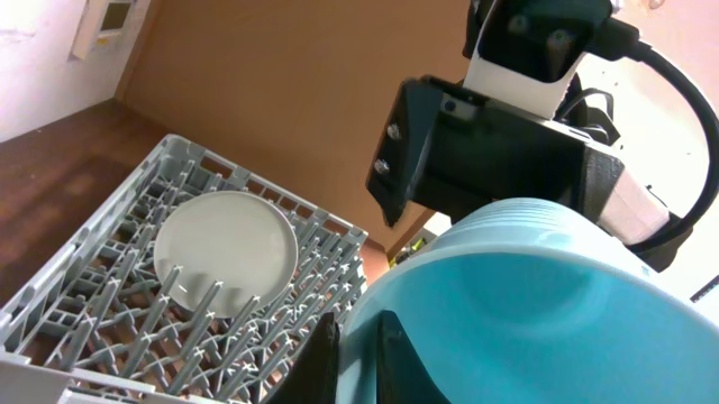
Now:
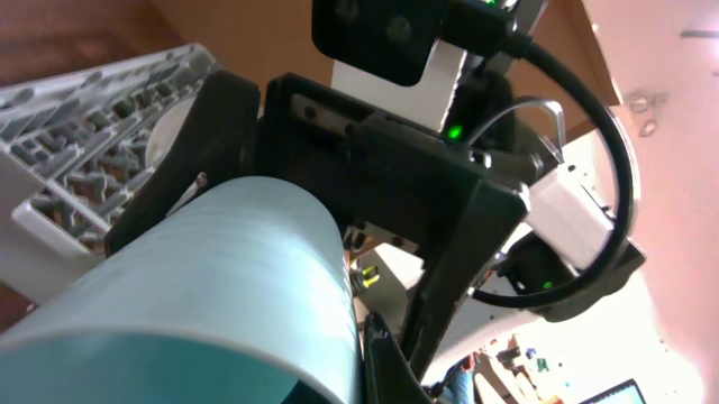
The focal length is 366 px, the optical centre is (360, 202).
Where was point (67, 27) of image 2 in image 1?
[52, 175]
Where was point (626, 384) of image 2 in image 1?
[716, 281]
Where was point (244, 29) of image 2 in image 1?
[208, 91]
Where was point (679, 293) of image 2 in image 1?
out of view
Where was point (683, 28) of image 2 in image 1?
out of view
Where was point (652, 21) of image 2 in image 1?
out of view
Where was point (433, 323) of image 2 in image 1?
moved
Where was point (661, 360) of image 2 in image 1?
out of view
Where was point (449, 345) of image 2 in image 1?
hidden
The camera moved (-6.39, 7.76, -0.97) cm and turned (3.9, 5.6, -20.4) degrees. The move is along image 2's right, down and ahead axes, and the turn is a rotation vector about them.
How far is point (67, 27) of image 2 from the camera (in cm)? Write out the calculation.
Same point in image 1: (52, 175)
Lens distortion: small
With the camera's turn undone = (52, 175) rotated by (-3.9, -5.6, 20.4) degrees = (18, 78)
Parallax in y = 78 − 27 = 51 px
Pixels from centre = 78 − 202 = -124 px
Depth = (focal length × move down − pixels from centre × move ahead) / parallax = (366 × 7.76 − (-124) × (-0.97)) / 51 = (2840.16 − 120.28) / 51 = 2719.88 / 51 = 53.3 cm
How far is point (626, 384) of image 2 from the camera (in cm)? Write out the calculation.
Same point in image 1: (716, 281)
Lens distortion: small
With the camera's turn undone = (716, 281) rotated by (-3.9, -5.6, 20.4) degrees = (611, 407)
Parallax in y = 407 − 384 = 23 px
Pixels from centre = 407 − 202 = 205 px
Depth = (focal length × move down − pixels from centre × move ahead) / parallax = (366 × 7.76 − 205 × (-0.97)) / 23 = (2840.16 − (-198.85)) / 23 = 3039.01 / 23 = 132.1 cm
